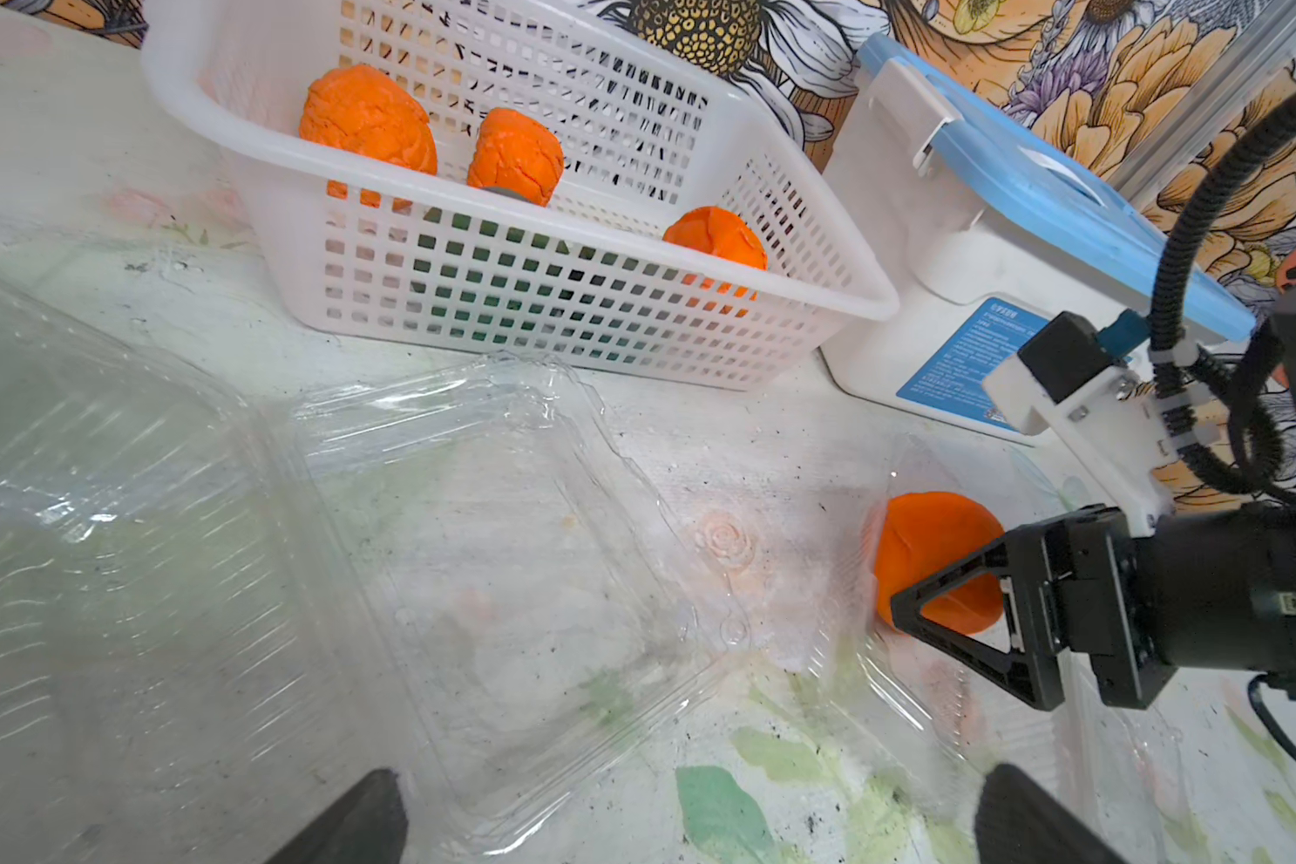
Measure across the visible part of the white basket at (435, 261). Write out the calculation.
True size ≈ 34.5 cm
Edge pixels: (178, 119), (843, 210)
Apparent size = √((843 - 178)² + (210 - 119)²) = 671 px
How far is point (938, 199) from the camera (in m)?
0.377
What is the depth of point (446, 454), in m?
0.268
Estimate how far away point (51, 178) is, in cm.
25.9
